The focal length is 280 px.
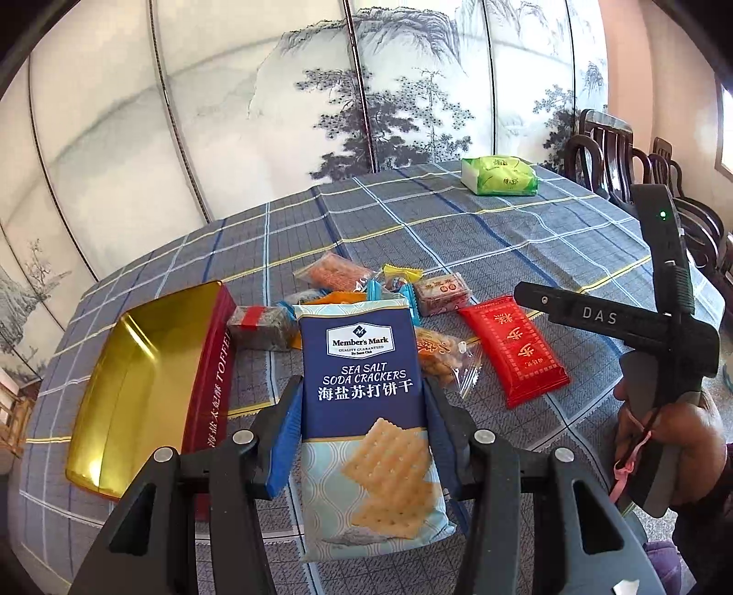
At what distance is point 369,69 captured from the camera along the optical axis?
20.94 inches

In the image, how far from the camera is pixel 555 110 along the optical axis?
0.73 meters

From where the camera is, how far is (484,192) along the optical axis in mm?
447

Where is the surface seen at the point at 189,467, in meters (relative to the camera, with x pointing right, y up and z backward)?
(-0.051, -0.046, -0.062)

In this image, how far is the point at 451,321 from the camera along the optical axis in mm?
256

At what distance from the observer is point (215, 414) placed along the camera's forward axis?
0.627 ft

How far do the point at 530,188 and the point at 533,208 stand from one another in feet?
0.20

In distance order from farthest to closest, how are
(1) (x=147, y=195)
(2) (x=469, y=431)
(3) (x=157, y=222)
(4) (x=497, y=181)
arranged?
(3) (x=157, y=222) > (1) (x=147, y=195) > (4) (x=497, y=181) > (2) (x=469, y=431)

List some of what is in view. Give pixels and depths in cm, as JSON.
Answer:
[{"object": "painted folding screen", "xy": [321, 92], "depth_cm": 55.2}, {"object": "red packet", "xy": [516, 348], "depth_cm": 20.7}, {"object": "green tissue pack", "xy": [500, 175], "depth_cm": 42.4}]

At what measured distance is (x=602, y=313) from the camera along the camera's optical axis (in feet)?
0.39

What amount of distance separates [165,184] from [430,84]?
80.0 centimetres

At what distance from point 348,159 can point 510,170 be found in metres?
0.44

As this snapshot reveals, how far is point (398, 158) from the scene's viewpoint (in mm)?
738

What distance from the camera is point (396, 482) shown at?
8.6cm

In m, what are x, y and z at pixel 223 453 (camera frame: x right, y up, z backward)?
(-0.039, -0.039, -0.064)

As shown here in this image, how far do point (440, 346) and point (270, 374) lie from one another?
150mm

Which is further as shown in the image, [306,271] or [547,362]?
[306,271]

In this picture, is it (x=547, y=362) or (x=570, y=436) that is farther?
(x=547, y=362)
